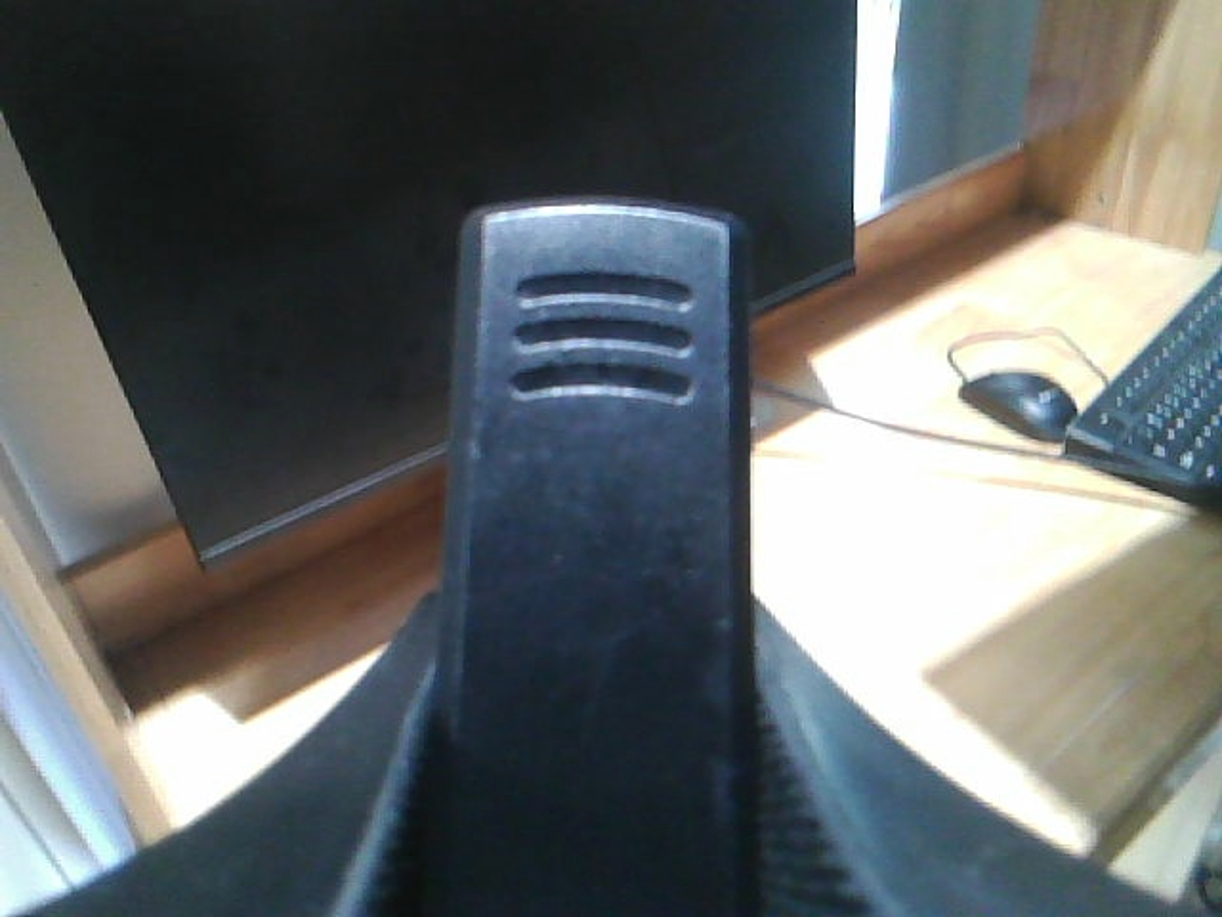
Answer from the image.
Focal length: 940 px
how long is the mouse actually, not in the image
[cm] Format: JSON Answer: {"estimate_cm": 8.7}
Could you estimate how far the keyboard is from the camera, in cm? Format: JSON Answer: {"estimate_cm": 74.3}
